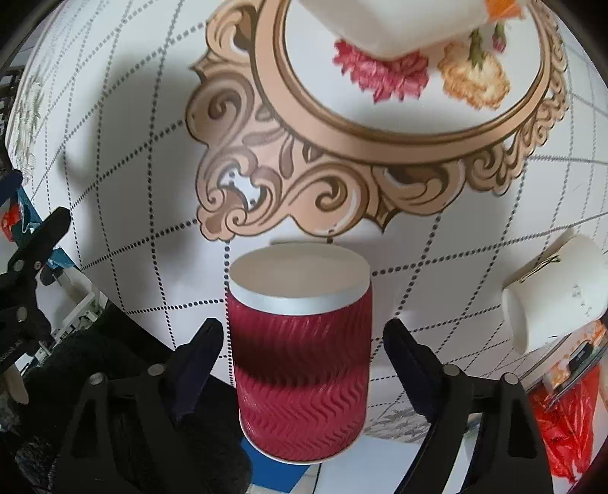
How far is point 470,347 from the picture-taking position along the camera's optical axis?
0.553 ft

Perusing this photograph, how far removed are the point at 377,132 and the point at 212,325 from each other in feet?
0.411

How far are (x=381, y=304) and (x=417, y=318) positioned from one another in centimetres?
3.3

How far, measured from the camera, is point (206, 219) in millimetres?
140

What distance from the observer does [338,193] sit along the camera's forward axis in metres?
0.123

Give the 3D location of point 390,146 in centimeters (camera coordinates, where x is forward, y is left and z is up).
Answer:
(10.6, -4.6, 5.8)

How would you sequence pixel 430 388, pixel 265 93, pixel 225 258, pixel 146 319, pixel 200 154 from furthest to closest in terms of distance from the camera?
pixel 146 319
pixel 225 258
pixel 200 154
pixel 265 93
pixel 430 388

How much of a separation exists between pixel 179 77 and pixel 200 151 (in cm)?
5.5

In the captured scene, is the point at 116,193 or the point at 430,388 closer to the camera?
the point at 430,388

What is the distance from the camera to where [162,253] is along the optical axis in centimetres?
15.9

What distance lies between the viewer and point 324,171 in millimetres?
119

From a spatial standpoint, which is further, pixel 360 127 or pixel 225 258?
pixel 225 258

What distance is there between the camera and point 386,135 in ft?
0.337

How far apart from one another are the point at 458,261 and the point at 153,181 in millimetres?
213

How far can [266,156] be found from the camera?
0.118 metres

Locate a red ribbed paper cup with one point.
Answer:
[300,353]

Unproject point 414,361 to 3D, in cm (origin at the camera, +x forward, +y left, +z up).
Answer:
(7.6, -4.3, -4.0)

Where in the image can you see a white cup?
(550, 295)

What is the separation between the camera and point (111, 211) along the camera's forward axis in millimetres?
146
